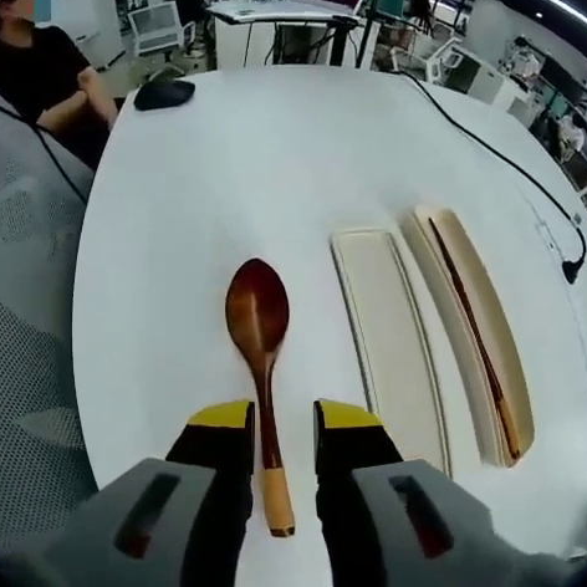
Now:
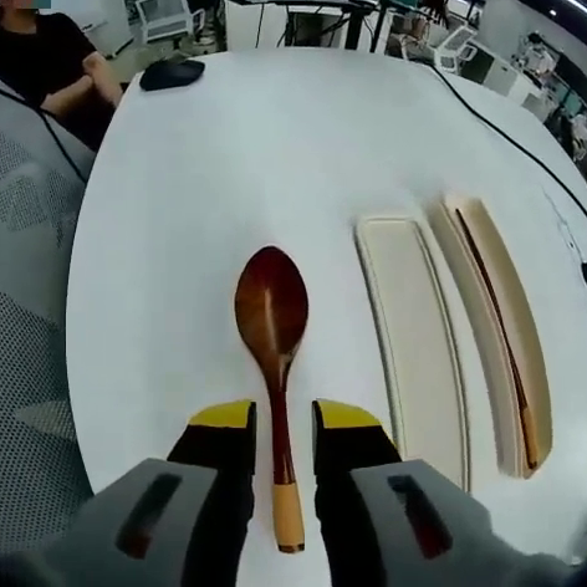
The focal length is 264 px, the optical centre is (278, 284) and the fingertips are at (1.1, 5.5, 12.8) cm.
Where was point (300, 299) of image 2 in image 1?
[282, 304]
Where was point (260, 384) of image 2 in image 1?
[249, 382]
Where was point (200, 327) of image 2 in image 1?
[194, 332]
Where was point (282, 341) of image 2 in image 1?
[267, 342]
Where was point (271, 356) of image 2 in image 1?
[258, 355]
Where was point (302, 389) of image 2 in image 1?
[286, 385]
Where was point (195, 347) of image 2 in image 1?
[190, 350]
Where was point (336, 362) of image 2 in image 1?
[315, 361]
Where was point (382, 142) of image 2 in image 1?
[361, 158]
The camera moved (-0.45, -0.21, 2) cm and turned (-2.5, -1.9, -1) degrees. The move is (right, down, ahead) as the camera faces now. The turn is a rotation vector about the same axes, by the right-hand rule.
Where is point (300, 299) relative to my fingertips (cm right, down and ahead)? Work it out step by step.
Same point in image 1: (282, 304)
Lens distortion: too large to triangulate
Depth ≈ 14.2 cm
Right of the camera = (x - centre x) * depth / focal length = (300 - 278) * 14.2 / 264 = 1.2 cm
Down from the camera = (y - centre y) * depth / focal length = (299 - 284) * 14.2 / 264 = 0.8 cm
From the fingertips = (right, down, depth) - fingertips = (1.2, 0.8, 14.2) - (1.1, 5.5, 12.8) = (0.1, -4.7, 1.4) cm
If I closed now, would that point be between the fingertips? no
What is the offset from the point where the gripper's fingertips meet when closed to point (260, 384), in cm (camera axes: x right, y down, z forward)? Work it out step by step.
Same point in image 1: (249, 382)
Lens distortion: small
With the camera's turn undone = (249, 382) rotated by (2.5, 1.9, 1) degrees = (257, 368)
Shift in y = 368 - 384 = -16 px
Pixels from centre = 368 - 284 = 84 px
Depth = (focal length * move down - pixels from centre * move ahead) / shift = (264 * (-0.21) - 84 * 2) / (-16) = (-55.44 - 168) / (-16) = -223.44 / (-16) = 14.0 cm
Right of the camera ≈ -1.0 cm
Down from the camera ≈ 5.6 cm
From the fingertips = (right, down, depth) - fingertips = (-1.0, 5.6, 14.0) - (1.1, 5.5, 12.8) = (-2.1, 0.1, 1.2) cm
If I closed now, would that point be between the fingertips? maybe
